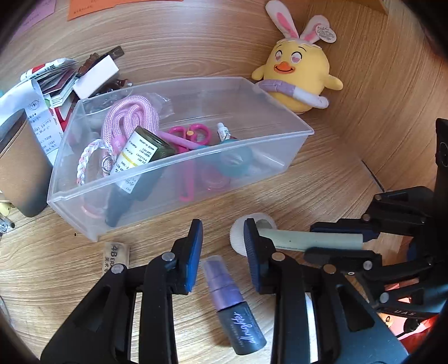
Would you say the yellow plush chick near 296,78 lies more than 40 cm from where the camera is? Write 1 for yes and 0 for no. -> 0
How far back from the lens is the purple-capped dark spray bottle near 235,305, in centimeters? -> 10.1 cm
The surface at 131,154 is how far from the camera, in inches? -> 4.5 in
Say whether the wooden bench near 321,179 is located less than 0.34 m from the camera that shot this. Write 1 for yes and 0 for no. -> 1
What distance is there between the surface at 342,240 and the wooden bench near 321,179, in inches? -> 6.4 in
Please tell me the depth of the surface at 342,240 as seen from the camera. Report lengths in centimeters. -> 9.3 cm
